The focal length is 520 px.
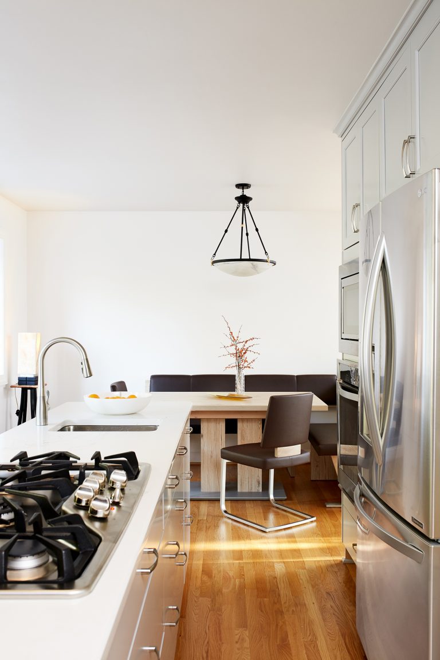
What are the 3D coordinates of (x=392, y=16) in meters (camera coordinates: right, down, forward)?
(0.71, -1.29, 2.16)

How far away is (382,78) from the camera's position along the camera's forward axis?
2459 mm

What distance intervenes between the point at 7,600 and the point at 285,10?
2255 millimetres

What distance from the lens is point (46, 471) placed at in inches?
54.7

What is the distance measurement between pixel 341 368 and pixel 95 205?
3.73 m

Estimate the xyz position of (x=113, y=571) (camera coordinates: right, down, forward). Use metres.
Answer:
(-0.18, 0.41, 0.88)

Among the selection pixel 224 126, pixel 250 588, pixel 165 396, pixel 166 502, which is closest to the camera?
pixel 166 502

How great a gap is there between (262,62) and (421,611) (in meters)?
2.40

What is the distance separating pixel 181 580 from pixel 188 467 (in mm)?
580

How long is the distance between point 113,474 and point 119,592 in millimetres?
448

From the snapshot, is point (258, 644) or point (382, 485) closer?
point (382, 485)

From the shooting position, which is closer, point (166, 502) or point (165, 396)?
point (166, 502)

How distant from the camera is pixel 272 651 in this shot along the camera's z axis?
2.11m

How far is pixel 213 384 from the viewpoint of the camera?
5336mm

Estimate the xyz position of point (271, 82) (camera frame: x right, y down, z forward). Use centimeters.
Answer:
(27, -132, 279)

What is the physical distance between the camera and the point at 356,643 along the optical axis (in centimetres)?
215

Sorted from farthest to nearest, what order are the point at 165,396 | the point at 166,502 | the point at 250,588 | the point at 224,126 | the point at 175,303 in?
1. the point at 175,303
2. the point at 165,396
3. the point at 224,126
4. the point at 250,588
5. the point at 166,502

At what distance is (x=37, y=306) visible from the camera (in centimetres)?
602

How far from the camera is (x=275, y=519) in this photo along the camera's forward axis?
3615 mm

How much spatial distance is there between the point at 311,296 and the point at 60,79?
12.6 ft

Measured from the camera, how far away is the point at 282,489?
13.8ft

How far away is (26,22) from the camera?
2219mm

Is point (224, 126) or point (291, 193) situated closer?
point (224, 126)
